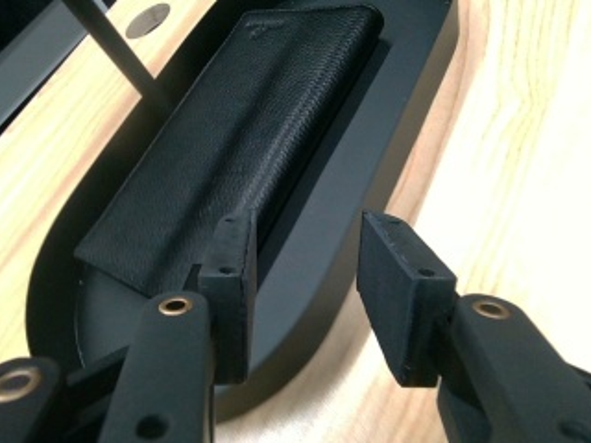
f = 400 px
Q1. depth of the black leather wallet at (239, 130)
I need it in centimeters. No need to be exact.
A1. 20

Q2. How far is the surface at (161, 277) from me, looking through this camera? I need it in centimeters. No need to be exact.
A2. 17

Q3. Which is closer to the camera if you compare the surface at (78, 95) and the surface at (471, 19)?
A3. surface at (471, 19)

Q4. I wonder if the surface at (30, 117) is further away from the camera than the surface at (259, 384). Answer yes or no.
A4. yes

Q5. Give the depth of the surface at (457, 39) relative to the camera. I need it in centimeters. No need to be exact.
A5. 21

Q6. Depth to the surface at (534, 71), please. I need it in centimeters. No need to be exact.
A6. 19

